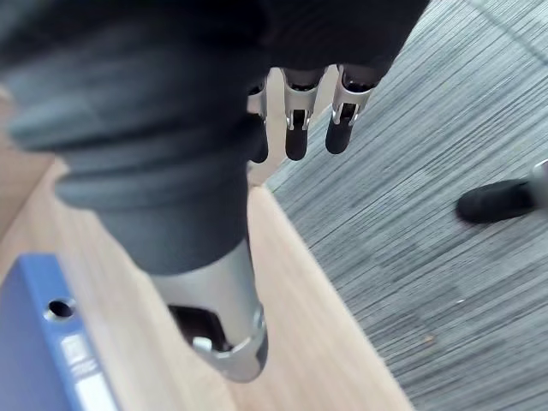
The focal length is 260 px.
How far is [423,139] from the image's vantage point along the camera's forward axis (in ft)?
1.75

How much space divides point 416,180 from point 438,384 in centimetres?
40.2

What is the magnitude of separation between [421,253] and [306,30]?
0.57 meters

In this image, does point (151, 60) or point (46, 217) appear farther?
point (46, 217)

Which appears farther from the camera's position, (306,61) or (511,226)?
(511,226)

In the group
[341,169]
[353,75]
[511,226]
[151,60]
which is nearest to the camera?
[151,60]

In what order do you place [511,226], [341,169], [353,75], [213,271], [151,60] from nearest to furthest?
[151,60]
[213,271]
[353,75]
[511,226]
[341,169]

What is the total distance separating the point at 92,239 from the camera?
0.835 feet

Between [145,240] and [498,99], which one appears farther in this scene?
[498,99]

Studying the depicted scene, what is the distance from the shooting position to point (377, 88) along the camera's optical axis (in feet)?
1.90

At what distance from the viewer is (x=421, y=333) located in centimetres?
51.7

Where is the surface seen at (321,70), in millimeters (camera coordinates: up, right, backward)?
(67, 26, -121)

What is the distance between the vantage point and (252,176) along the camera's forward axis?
662 millimetres

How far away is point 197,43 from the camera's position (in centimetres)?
4.7

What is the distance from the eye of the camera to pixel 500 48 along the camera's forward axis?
483mm

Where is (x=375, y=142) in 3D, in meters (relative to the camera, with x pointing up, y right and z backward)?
(0.162, 0.244, -0.578)

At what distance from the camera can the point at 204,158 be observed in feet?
0.19

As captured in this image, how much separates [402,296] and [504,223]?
0.740 feet

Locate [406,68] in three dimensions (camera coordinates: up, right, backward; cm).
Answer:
(31.7, 30.2, -55.8)

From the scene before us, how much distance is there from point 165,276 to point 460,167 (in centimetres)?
60.3

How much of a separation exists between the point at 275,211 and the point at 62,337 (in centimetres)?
44.6

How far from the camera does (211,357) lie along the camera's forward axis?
76mm

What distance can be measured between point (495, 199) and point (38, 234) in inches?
27.54
